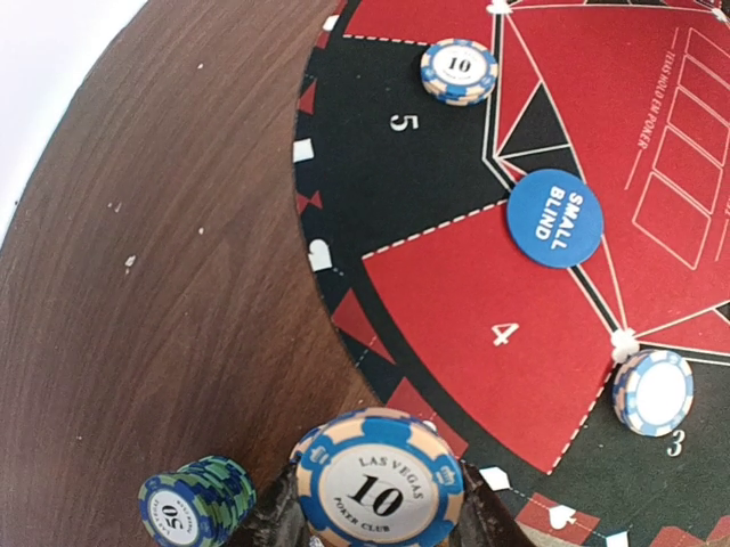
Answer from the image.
From the camera, point (702, 211) is more distant than point (407, 439) by 7.7 centimeters.
Between point (229, 154) and point (634, 304), the nearer to the camera turns out to be point (634, 304).
In this image, the depth of point (500, 106) is roughly 17.9 centimeters.
